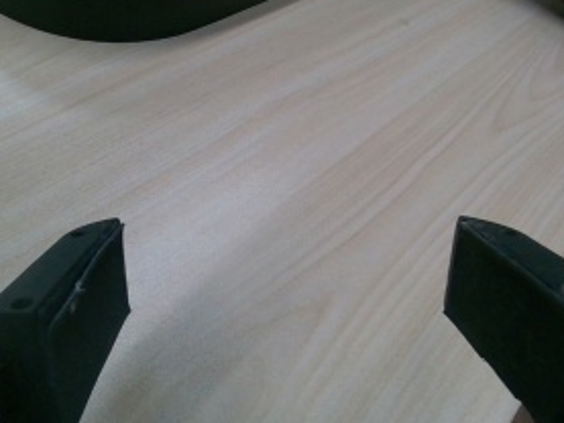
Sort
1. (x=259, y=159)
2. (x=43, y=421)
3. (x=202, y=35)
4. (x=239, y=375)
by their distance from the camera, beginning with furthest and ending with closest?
1. (x=202, y=35)
2. (x=259, y=159)
3. (x=239, y=375)
4. (x=43, y=421)

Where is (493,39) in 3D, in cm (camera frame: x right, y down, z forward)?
(12.5, -10.3, 27.5)

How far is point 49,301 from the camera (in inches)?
2.47

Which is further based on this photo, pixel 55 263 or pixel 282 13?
pixel 282 13

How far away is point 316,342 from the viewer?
0.492ft

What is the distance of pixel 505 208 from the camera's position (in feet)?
0.673

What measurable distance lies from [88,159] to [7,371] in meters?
0.112

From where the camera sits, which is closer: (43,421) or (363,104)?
(43,421)

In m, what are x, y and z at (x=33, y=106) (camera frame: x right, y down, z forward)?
(-0.097, -0.041, 0.164)

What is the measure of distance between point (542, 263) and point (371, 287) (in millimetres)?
90

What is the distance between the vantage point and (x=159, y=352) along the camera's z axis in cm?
13.4

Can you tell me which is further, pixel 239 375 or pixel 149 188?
pixel 149 188

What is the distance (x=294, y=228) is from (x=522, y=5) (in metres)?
0.251

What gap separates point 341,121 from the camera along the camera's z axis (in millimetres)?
205

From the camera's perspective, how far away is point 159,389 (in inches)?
5.07

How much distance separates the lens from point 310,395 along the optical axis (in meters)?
0.141

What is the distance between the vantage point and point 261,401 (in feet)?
0.444

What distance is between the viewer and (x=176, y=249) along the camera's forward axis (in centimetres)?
15.2

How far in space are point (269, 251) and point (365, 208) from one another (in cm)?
4.7

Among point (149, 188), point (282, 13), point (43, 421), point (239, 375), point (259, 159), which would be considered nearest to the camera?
point (43, 421)

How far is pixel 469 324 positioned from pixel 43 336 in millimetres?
79

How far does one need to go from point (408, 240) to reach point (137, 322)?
10.8cm

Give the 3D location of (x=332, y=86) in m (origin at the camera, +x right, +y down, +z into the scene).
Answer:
(0.024, -0.060, 0.215)
